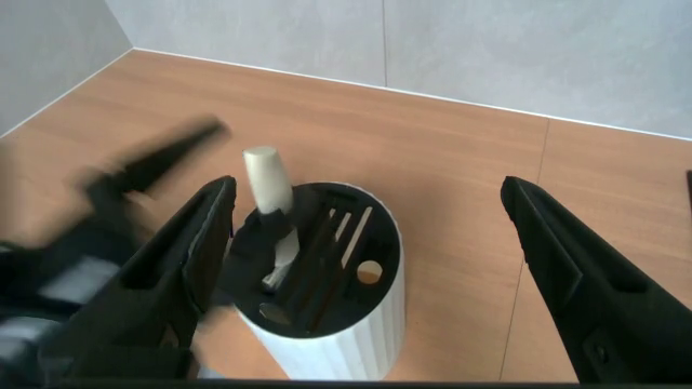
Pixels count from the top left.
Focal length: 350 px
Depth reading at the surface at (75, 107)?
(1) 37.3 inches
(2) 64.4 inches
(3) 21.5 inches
1
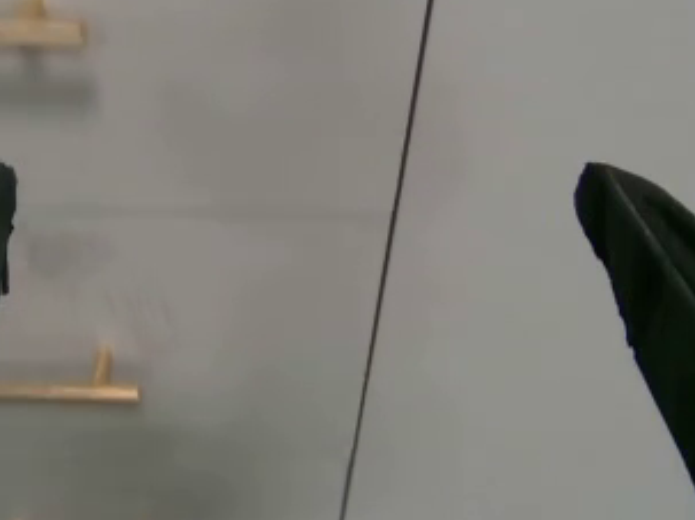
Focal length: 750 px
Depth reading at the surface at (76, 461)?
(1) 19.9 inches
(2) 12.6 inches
1
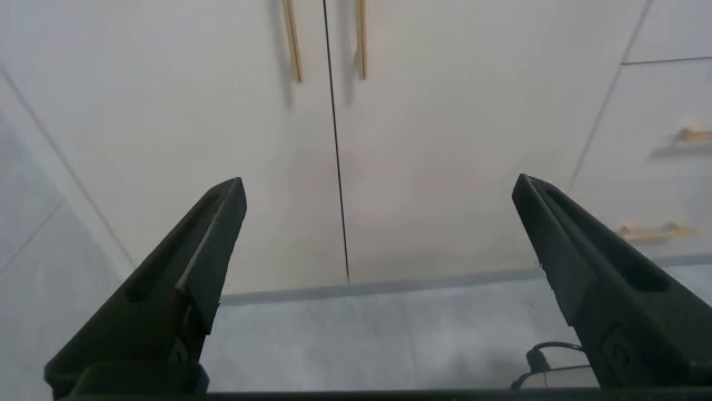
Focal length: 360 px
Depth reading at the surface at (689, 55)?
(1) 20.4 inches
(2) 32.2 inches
1
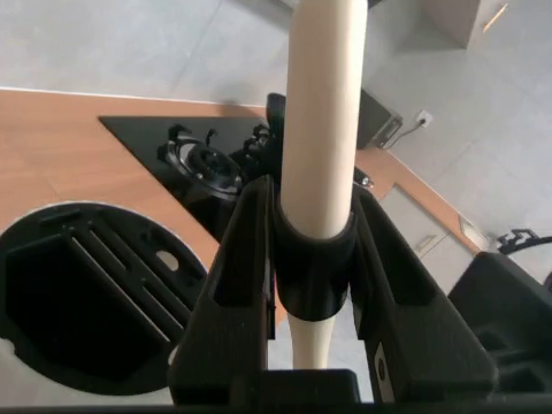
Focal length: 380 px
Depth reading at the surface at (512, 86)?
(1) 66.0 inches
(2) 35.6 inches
1
